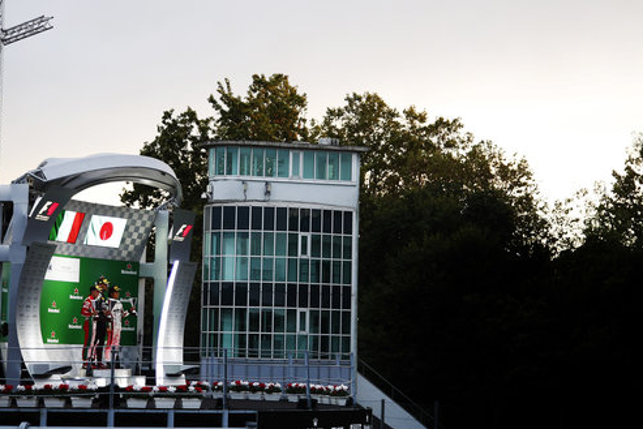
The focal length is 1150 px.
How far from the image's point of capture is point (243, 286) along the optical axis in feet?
155

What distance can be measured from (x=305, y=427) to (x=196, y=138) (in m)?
43.3

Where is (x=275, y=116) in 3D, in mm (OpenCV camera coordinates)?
(-2467, -5286, 62263)

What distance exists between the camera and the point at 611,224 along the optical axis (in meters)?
54.5

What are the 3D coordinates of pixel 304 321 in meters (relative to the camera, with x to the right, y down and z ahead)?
(-0.70, 4.38, 47.40)

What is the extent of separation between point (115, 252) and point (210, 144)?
2072cm

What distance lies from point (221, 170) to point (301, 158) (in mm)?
3375

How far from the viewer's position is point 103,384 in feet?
73.1

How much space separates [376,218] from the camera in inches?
2440

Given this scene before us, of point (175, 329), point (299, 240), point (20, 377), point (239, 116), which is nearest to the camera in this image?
point (20, 377)

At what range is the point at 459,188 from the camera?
204 ft

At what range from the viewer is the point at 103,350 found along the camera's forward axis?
25.8 meters

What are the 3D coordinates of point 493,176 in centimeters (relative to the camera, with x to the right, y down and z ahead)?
(1013, -223, 6805)

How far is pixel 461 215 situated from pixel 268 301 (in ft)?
43.2

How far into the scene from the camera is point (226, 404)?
20461 millimetres

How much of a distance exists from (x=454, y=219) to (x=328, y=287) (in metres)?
9.01

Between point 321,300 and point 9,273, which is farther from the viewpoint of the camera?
point 321,300

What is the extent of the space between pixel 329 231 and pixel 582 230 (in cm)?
1444

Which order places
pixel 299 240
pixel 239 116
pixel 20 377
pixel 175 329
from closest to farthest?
pixel 20 377, pixel 175 329, pixel 299 240, pixel 239 116

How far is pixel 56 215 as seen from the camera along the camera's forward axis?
947 inches

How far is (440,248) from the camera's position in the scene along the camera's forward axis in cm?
4612

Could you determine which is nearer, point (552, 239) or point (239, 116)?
point (552, 239)
